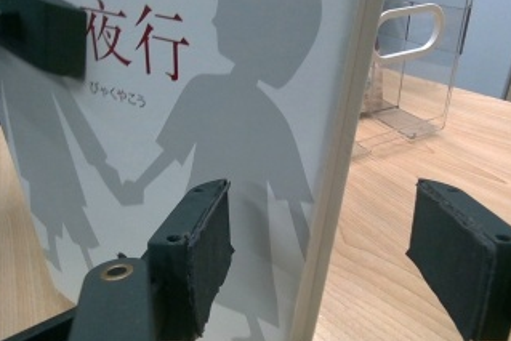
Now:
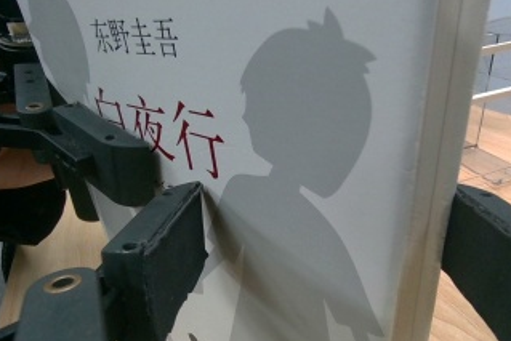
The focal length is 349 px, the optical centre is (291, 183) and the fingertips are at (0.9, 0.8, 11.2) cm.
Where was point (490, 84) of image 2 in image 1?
[405, 47]
